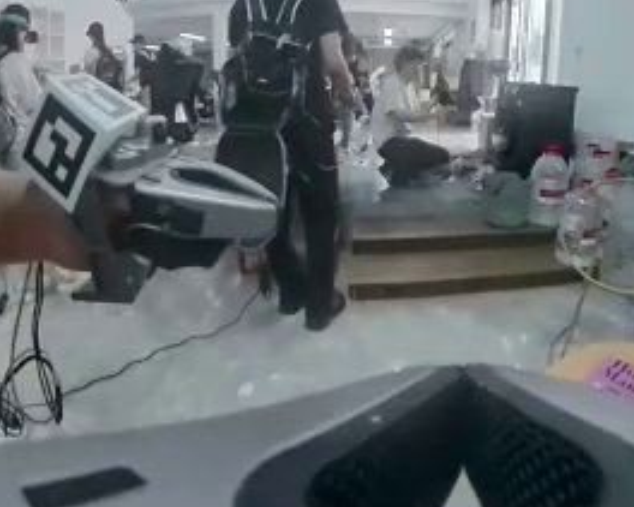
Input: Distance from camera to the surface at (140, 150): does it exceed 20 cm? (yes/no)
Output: yes
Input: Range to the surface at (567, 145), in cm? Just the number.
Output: 220.8
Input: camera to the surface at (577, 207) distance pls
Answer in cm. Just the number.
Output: 158.1
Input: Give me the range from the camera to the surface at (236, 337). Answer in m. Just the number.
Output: 1.765
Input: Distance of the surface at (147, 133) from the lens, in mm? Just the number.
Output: 287
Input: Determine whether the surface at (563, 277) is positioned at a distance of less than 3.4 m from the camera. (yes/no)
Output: yes
